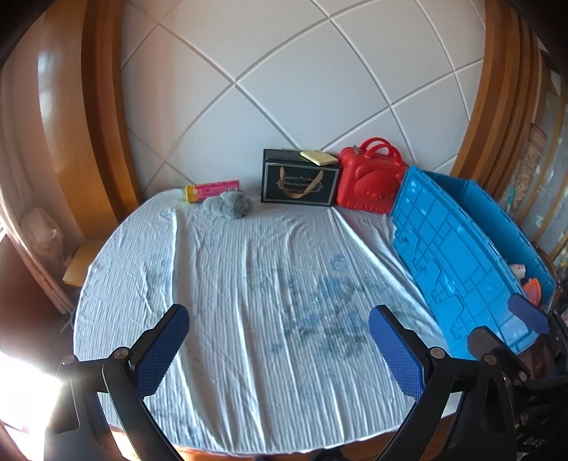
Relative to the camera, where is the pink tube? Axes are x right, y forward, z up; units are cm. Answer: [-24.8, 77.4, 19.5]
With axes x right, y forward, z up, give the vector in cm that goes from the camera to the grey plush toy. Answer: [-17.0, 71.5, 12.5]
